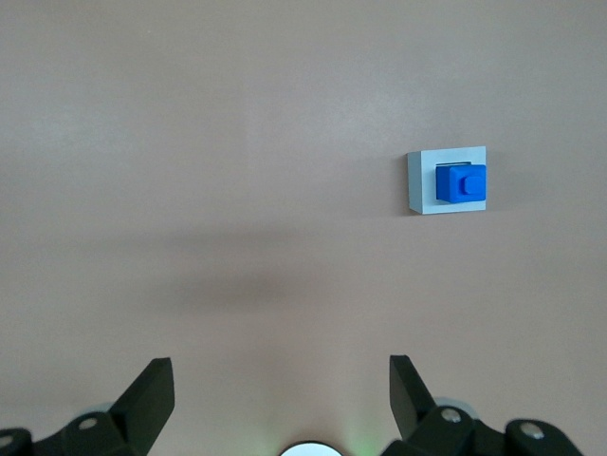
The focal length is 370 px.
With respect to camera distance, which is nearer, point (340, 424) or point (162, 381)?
point (162, 381)

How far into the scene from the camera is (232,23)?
1.849 ft

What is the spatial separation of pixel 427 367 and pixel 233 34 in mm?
645

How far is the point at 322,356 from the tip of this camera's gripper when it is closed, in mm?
525

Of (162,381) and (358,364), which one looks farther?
(358,364)

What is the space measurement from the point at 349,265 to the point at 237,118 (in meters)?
0.304

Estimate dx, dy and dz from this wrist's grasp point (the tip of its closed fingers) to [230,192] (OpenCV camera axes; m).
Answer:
(-0.117, -0.113, 0.451)

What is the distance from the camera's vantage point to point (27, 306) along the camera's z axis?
0.645 metres

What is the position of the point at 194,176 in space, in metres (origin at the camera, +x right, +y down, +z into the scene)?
(-0.186, -0.086, 0.602)

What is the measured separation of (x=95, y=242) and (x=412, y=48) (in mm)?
611

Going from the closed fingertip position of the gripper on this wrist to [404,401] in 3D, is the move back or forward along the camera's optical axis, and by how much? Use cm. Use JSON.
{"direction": "back", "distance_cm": 3.8}

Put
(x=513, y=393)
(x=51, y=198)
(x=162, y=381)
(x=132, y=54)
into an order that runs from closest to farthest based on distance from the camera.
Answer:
(x=162, y=381)
(x=132, y=54)
(x=51, y=198)
(x=513, y=393)

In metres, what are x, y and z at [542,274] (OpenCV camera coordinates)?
(0.400, 0.077, 0.617)

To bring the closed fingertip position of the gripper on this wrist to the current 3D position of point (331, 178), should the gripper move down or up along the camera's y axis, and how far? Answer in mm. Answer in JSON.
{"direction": "up", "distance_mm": 136}

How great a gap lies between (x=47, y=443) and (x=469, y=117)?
628 mm

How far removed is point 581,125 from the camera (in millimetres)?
578

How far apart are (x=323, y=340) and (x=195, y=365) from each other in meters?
0.235

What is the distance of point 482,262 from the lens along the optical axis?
0.616m

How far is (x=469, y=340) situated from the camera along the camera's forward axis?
2.095ft

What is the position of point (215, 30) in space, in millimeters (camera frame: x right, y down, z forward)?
(-143, -308, 566)

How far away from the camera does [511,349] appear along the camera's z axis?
0.639m

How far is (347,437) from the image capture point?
673 mm

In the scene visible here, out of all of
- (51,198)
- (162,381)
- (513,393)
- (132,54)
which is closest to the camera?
(162,381)

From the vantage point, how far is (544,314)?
0.628 m

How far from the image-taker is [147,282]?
0.633 meters

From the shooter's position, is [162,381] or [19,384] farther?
[19,384]

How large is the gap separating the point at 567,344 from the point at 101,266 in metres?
0.827
